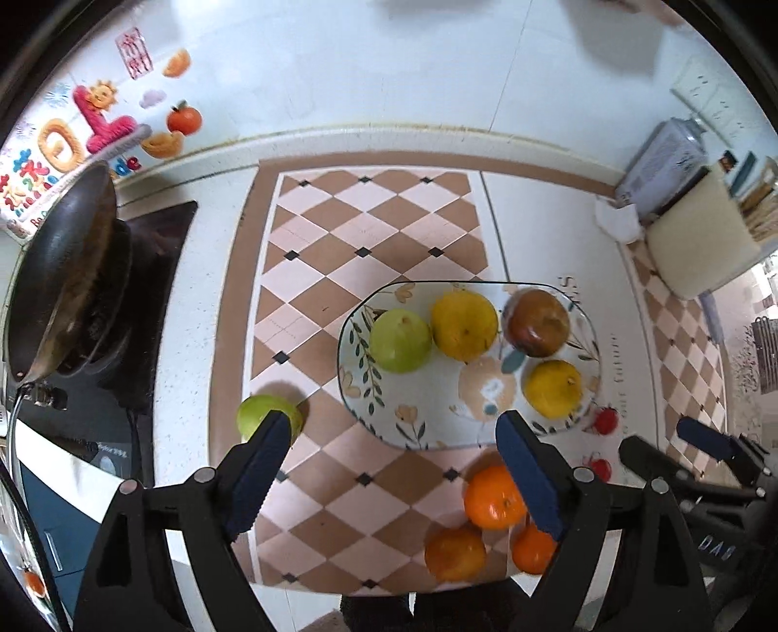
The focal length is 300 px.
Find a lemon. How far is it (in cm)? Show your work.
Pixel: (463, 317)
Edge pixels: (464, 290), (464, 361)
Span in pixels = 361 - 290 = 71 px
Actual span: about 6.1 cm
Depth = focal length * actual span / span in pixels = 300 * 6.1 / 71 = 25.8 cm
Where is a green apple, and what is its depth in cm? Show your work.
Pixel: (401, 339)
Edge pixels: (390, 371), (410, 311)
Span in pixels = sqrt((410 - 390)^2 + (371 - 311)^2) = 63 px
Actual span: about 5.2 cm
Depth = focal length * actual span / span in pixels = 300 * 5.2 / 63 = 24.8 cm
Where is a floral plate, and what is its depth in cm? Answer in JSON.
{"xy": [450, 402], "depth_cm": 27.5}
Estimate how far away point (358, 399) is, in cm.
26.0
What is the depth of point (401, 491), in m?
0.256
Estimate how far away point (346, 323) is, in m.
0.273
